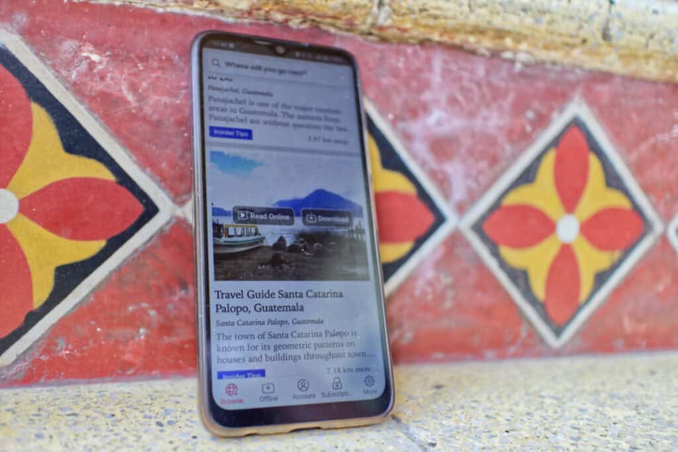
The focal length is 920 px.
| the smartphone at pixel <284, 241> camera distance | 37.1 cm |
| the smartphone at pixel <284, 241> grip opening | 7.1 cm |
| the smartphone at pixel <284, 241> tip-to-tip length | 15.7 cm |
